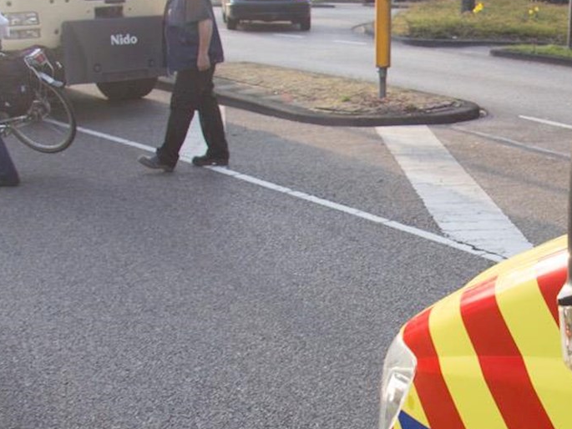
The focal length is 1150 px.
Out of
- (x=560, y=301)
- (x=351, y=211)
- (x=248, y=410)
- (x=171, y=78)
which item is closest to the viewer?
(x=560, y=301)

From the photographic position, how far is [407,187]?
30.0 feet

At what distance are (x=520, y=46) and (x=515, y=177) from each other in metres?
13.2

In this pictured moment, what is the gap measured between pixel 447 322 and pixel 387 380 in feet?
0.99

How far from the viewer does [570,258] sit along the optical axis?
1.48 m

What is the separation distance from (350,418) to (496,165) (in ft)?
18.5

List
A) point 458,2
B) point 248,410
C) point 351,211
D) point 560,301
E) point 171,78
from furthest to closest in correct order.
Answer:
1. point 458,2
2. point 171,78
3. point 351,211
4. point 248,410
5. point 560,301

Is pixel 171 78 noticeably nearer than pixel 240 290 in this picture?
No

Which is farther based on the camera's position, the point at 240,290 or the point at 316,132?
the point at 316,132

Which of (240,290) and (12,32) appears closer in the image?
(240,290)

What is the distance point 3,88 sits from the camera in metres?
11.0

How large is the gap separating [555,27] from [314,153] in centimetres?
1610

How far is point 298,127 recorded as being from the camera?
40.9 ft

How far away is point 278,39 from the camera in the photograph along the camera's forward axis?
2470 cm

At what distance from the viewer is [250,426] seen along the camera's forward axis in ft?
15.6

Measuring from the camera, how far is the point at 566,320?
4.96 feet

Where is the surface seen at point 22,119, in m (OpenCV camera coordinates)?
(-2.38, -0.88, 11.13)

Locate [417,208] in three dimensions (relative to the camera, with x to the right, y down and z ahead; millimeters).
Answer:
(954, -44, 8394)

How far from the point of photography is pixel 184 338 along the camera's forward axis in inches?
230

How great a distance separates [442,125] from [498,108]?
1583 mm

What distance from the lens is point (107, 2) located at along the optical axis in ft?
43.1

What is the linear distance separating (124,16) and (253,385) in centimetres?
874

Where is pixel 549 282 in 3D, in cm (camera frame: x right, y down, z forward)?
(44, 11, 189)
